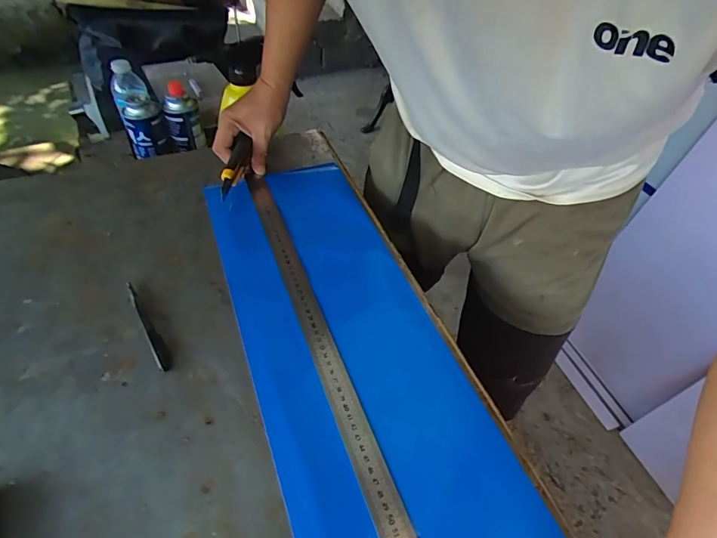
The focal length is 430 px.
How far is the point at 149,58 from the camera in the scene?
1060 mm

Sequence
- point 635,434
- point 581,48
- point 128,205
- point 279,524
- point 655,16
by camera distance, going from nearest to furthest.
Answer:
1. point 655,16
2. point 581,48
3. point 279,524
4. point 128,205
5. point 635,434

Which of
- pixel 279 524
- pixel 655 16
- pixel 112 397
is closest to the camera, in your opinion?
pixel 655 16

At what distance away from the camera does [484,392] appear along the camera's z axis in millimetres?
426

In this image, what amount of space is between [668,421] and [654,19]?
121.2cm

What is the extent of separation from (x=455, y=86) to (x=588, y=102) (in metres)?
0.098

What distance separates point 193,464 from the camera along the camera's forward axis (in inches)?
14.49

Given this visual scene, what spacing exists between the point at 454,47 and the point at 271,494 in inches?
14.48

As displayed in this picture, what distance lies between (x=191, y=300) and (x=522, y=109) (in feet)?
1.253

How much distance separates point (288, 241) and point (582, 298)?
1.285 ft

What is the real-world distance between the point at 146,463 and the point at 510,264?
463 mm

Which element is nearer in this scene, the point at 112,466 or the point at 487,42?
the point at 487,42

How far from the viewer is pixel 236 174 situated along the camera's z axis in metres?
0.598

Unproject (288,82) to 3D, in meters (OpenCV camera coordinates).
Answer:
(-0.100, -0.265, 0.611)

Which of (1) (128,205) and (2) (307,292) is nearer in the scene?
(2) (307,292)

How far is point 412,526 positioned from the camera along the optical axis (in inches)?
13.51

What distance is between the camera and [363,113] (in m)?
2.390

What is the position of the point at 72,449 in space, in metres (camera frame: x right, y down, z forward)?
(-0.244, 0.155, 0.368)

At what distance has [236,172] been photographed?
1.962 ft

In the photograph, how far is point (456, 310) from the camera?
799 mm

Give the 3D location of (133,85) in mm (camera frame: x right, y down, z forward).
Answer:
(-433, -354, 826)

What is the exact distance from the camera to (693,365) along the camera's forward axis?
1.099 m
